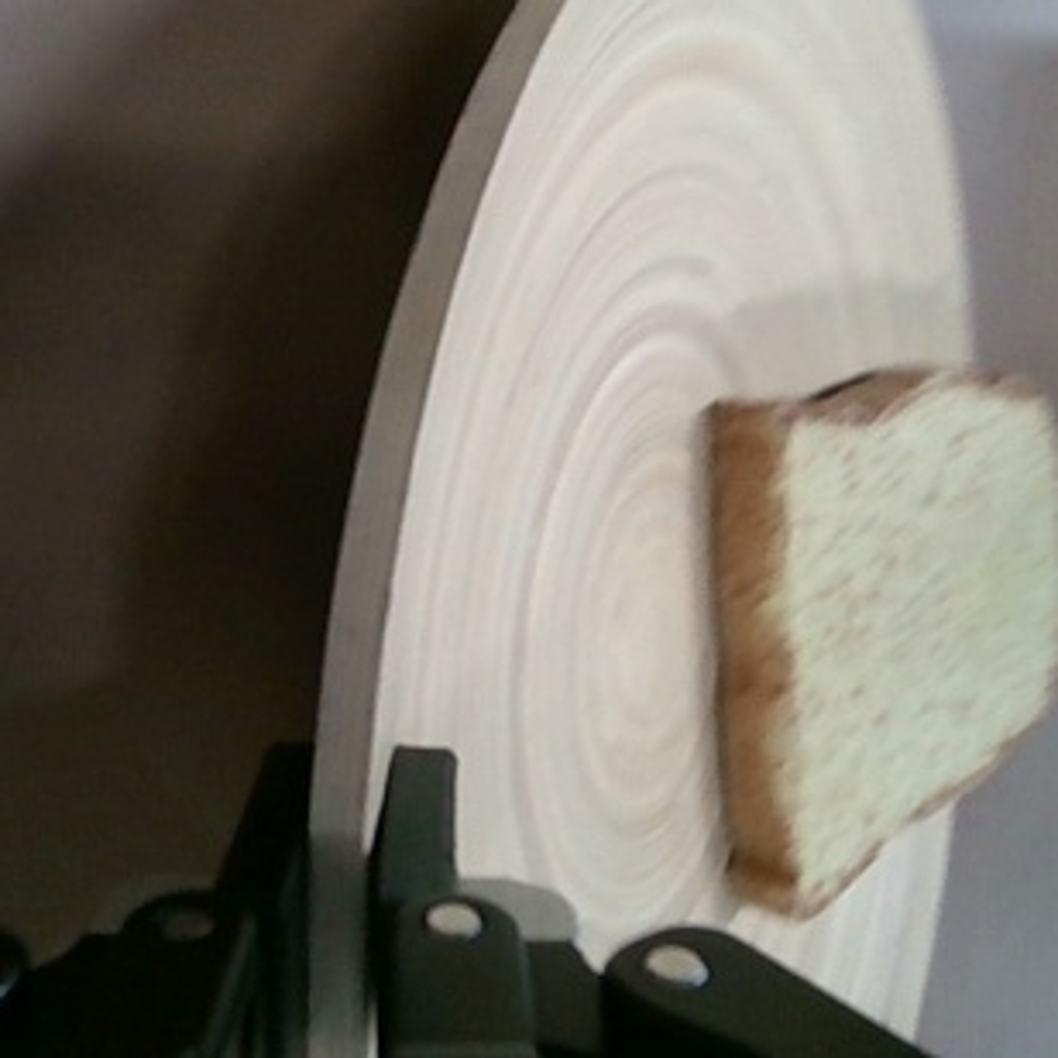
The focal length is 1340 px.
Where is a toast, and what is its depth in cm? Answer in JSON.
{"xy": [891, 616], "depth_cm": 29.7}
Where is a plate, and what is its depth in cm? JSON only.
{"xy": [668, 324], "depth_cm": 24.1}
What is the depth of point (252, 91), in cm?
20.5
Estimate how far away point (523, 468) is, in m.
0.200
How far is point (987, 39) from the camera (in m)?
0.476
